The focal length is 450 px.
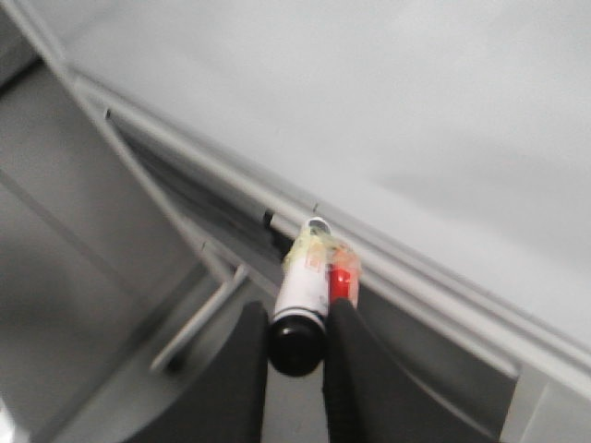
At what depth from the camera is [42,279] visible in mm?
1038

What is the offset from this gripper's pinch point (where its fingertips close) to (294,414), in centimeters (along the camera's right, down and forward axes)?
(-1.4, 47.3, 101.3)

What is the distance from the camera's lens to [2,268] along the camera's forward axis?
3.133ft

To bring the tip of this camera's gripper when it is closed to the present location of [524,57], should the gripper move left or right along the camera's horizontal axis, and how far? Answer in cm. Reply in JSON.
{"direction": "right", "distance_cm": 8.1}

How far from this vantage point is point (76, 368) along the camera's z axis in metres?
1.213

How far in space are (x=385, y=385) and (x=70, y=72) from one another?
0.720 metres

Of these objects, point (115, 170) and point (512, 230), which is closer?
point (512, 230)

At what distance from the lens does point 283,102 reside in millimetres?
301

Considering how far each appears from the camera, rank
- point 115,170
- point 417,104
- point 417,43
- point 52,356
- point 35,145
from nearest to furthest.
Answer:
1. point 417,43
2. point 417,104
3. point 35,145
4. point 115,170
5. point 52,356

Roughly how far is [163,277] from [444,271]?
1.110 meters

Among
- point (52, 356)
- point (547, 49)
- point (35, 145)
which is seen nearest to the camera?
point (547, 49)

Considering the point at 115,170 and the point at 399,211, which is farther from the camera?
the point at 115,170

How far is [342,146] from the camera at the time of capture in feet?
0.953

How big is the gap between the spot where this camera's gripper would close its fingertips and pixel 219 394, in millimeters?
46

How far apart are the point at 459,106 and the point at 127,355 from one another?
4.398 ft

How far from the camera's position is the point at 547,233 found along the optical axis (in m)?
0.222

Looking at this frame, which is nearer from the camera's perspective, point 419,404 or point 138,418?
point 419,404

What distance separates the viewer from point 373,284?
0.437 metres

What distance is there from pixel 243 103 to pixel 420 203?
15.5cm

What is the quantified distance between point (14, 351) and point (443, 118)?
3.865 ft

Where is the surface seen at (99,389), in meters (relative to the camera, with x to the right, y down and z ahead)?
(-0.565, 0.500, 1.288)

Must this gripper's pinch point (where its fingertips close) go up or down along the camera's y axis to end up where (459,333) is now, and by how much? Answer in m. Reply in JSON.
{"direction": "down", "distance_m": 0.073}

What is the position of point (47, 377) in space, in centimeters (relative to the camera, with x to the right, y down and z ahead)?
(-64.2, 42.3, 116.3)

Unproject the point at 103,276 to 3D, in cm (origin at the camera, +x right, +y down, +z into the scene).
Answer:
(-49.8, 16.4, 115.8)

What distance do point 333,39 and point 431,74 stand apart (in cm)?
5.5

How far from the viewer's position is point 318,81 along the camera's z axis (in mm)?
258

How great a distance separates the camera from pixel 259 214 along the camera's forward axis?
542 mm
